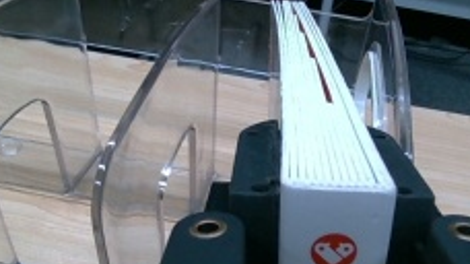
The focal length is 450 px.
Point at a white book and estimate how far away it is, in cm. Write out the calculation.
Pixel: (339, 192)
Endpoints: (281, 197), (394, 196)
Apparent size = sqrt((394 - 281)**2 + (197 - 196)**2) = 113 px
Real size ~ 1.8 cm
Distance = focal length * real size / apparent size = 450 * 1.8 / 113 = 7.2 cm
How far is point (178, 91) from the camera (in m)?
0.185
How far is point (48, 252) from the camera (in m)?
0.245
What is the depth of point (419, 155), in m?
0.343
